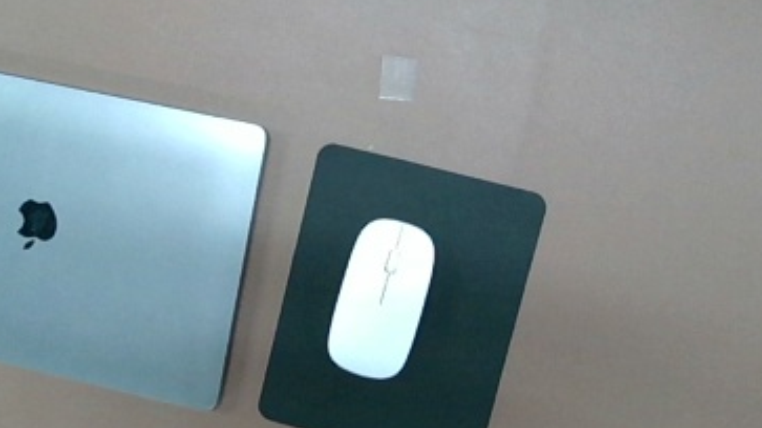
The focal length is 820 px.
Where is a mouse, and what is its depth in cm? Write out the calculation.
Position in the image: (378, 296)
Edges: (359, 376), (403, 223)
Size in the image = √((403 − 359)² + (376 − 223)²) = 159 px
Physical size ≈ 11.5 cm
Depth = focal length × physical size ÷ size in the image = 820 × 11.5 ÷ 159 = 59.3 cm
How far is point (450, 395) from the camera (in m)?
0.579
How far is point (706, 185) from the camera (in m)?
0.553
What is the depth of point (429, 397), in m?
0.580
